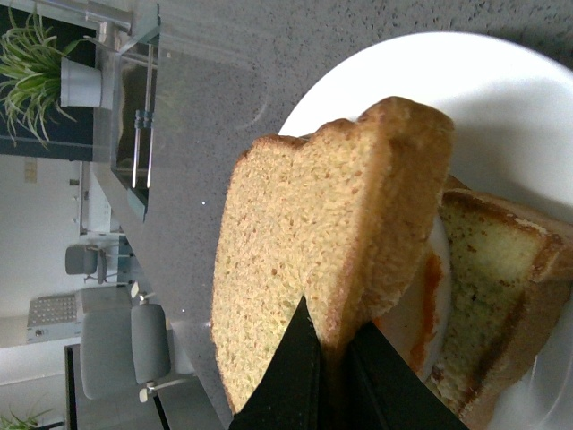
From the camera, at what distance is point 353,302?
7.4 cm

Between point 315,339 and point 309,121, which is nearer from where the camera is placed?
point 315,339

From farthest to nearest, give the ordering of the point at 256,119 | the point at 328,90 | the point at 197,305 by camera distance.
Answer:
the point at 197,305
the point at 256,119
the point at 328,90

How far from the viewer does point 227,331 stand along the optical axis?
0.155 metres

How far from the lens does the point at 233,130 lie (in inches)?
14.57

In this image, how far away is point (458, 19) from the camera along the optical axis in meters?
0.155

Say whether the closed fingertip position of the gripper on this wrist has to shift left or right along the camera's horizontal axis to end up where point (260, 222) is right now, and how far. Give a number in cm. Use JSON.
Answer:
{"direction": "left", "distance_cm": 1.8}

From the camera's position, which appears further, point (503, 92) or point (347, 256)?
point (503, 92)

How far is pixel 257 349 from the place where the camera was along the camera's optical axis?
123 mm

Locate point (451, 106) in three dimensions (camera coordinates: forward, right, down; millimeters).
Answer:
(135, 63, -43)

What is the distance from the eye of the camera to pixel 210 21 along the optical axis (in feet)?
1.427

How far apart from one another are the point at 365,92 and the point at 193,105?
372 millimetres

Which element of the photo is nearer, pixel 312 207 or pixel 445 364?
pixel 312 207

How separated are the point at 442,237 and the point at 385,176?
0.057 m

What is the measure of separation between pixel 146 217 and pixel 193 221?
36.8 centimetres

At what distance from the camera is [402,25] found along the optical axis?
0.182m

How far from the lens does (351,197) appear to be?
2.98 inches

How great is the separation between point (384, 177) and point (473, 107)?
82 millimetres

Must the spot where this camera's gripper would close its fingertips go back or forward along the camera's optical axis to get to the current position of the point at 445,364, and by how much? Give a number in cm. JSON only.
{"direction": "forward", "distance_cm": 1.8}

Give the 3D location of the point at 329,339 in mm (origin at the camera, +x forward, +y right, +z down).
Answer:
(75, 9, 25)

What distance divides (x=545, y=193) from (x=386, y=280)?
75 millimetres

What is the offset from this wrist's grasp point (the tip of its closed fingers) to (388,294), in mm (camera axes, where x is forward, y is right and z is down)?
(-25, 14, -7)

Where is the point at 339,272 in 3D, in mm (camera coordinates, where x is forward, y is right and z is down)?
(75, 11, 11)

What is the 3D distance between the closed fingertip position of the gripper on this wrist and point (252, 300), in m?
0.039

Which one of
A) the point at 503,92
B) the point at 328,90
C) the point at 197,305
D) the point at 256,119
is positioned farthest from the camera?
the point at 197,305

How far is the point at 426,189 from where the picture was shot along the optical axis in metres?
0.072

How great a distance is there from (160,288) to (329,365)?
0.616 metres
